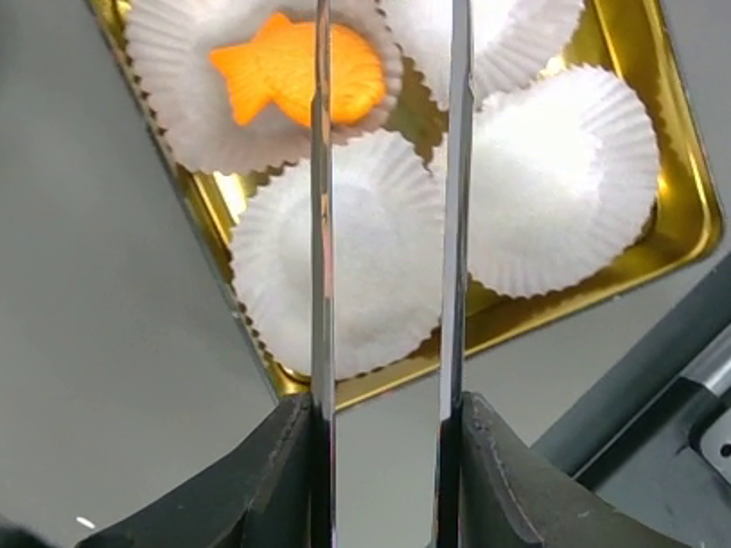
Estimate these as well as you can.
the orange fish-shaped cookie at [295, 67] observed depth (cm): 25.0
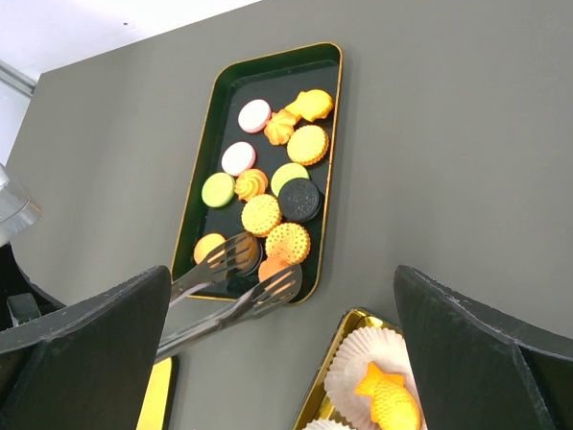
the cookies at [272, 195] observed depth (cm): 42.8
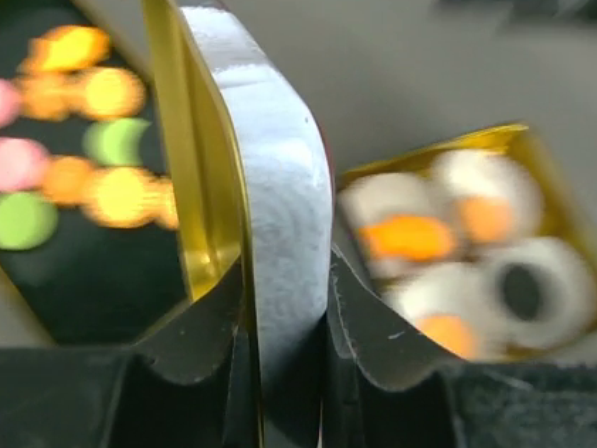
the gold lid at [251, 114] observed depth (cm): 9.1
